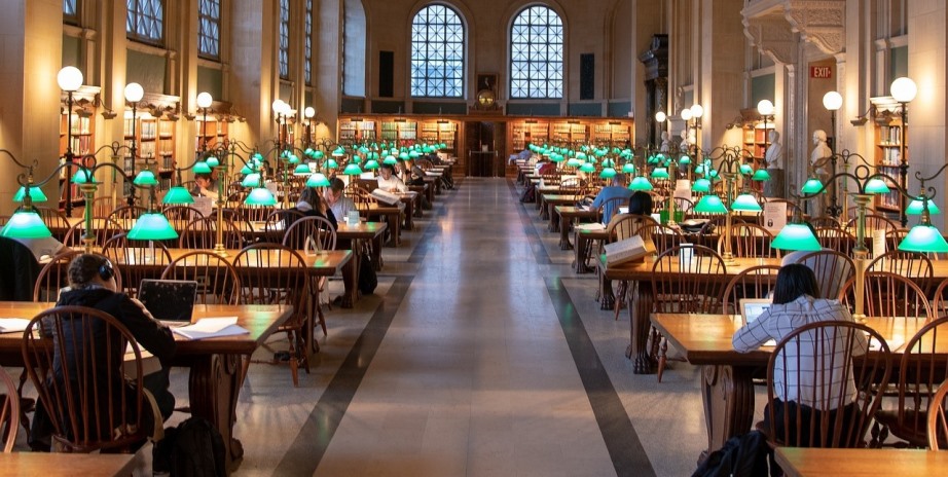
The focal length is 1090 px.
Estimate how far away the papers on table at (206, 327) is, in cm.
498.6
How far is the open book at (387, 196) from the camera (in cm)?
1390.6
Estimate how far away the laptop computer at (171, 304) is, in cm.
518.0
